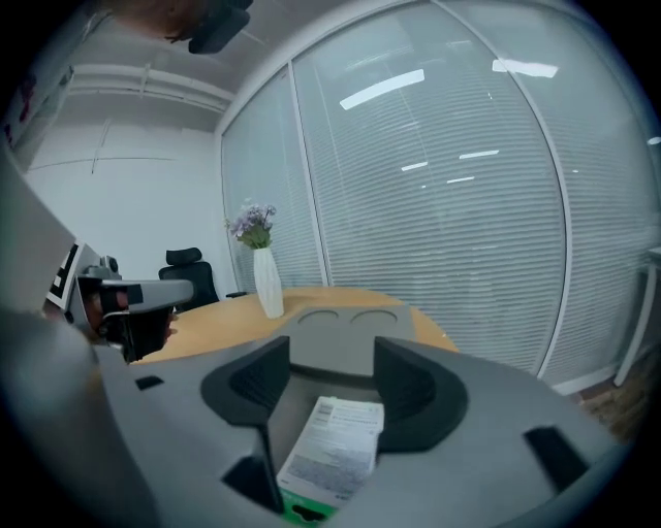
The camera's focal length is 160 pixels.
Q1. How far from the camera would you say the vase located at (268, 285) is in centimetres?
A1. Approximately 43 centimeters.

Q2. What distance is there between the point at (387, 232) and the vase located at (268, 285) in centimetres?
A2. Close to 50 centimeters.

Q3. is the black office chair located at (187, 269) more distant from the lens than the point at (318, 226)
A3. Yes

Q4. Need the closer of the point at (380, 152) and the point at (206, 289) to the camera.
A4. The point at (380, 152) is nearer.

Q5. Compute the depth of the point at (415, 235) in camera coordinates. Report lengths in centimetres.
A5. Roughly 56 centimeters from the viewpoint.

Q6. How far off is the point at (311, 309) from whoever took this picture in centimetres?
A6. About 35 centimeters.

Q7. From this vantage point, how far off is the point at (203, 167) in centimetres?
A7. I'd estimate 130 centimeters.

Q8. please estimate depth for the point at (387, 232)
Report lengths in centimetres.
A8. I'd estimate 62 centimeters.

